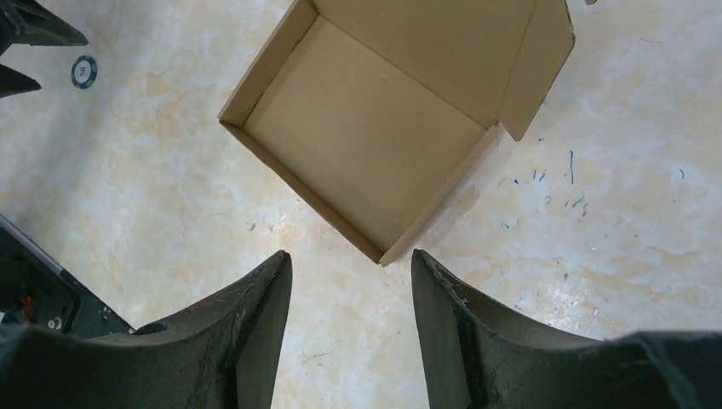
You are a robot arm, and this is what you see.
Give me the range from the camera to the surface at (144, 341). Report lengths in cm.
I'd estimate 5.8 cm.

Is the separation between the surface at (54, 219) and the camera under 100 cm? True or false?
true

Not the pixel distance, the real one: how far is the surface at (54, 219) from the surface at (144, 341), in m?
Around 0.507 m.

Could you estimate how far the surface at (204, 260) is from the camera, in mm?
About 364 mm.

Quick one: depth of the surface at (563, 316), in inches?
About 10.3 in.

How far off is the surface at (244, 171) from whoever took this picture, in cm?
Depth: 35.4 cm.

